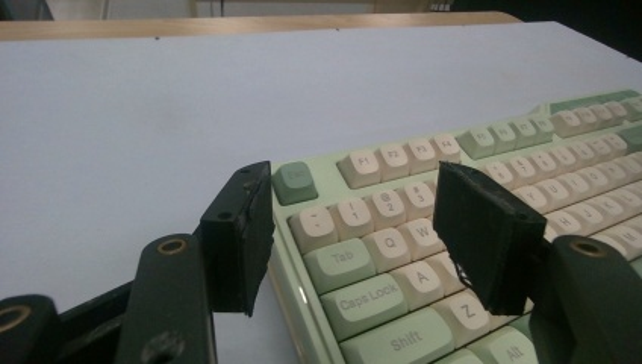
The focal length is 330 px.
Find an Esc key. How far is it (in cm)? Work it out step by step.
Pixel: (294, 182)
Edge pixels: (287, 164), (299, 202)
Size in the image = √((299 − 287)² + (202 − 164)²) = 40 px
Real size ≈ 1.9 cm
Distance from the camera = focal length × real size ÷ size in the image = 330 × 1.9 ÷ 40 = 15.7 cm
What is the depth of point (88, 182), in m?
0.186
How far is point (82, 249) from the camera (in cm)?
15.8
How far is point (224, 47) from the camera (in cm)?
32.3
